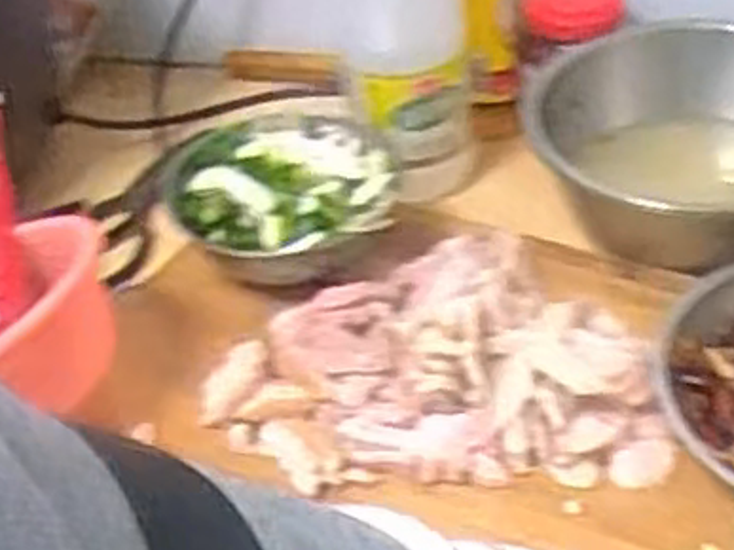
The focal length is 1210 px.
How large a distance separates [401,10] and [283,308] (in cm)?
21.6

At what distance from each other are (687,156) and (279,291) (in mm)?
317

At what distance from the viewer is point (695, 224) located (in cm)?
73.1

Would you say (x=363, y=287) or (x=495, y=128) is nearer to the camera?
(x=363, y=287)

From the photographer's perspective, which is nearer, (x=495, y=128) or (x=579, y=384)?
(x=579, y=384)

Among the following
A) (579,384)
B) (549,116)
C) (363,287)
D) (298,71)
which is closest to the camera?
(579,384)

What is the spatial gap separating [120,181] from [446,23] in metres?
0.285

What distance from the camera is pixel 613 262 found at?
0.762 meters

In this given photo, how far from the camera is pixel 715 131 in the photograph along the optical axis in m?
0.854

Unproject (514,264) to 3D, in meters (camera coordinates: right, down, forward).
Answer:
(0.092, -0.006, 0.743)

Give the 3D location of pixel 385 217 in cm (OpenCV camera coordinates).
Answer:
(1.3, -3.4, 74.6)

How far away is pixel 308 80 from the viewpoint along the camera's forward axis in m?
0.972

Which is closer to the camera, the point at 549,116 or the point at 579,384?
the point at 579,384

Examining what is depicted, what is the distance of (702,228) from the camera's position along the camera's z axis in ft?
2.403

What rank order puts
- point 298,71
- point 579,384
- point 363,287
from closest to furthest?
point 579,384 → point 363,287 → point 298,71

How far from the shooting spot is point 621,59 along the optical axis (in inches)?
33.87

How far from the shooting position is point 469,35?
913 mm

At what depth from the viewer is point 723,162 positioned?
849mm

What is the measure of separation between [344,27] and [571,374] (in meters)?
0.351

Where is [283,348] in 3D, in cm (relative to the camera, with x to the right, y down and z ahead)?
(-4.8, 4.4, 72.6)

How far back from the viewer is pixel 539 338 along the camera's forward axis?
26.31 inches

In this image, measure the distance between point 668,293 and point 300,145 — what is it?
26.8 centimetres

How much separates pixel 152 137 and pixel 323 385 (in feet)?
1.151
